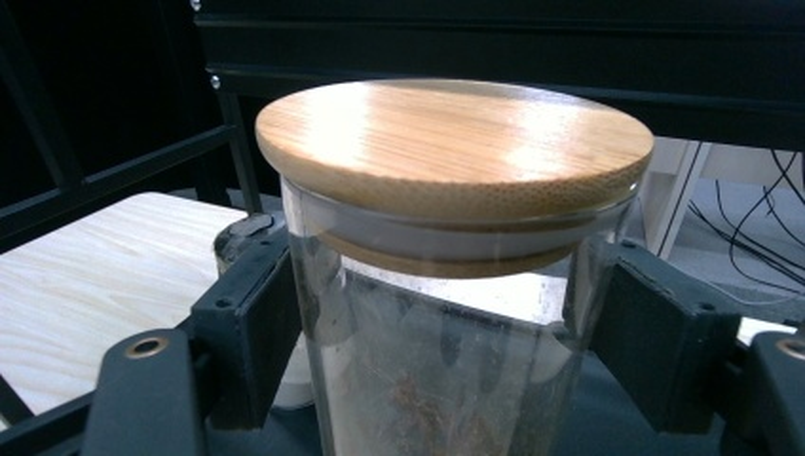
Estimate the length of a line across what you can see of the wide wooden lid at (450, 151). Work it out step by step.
True span ≈ 5.0 cm
Opposite edges: (262, 151), (650, 151)
Apparent span = 650 - 262 = 388 px
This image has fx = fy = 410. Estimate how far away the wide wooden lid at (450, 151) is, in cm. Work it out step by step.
Depth = focal length · true span / apparent span = 410 · 5.0 / 388 = 5.3 cm
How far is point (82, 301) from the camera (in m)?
0.350
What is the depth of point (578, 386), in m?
0.259
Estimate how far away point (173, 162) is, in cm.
27.2
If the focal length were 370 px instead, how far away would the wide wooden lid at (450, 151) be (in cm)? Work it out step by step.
Depth = focal length · true span / apparent span = 370 · 5.0 / 388 = 4.8 cm
